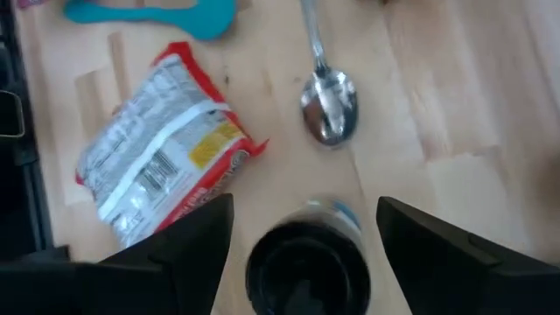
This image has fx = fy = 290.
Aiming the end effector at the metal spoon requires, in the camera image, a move up.
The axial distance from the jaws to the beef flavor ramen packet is 8 cm.
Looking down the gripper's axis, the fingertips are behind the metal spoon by 9 cm.
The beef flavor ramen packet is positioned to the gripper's left.
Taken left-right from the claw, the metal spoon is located 2 cm to the right.
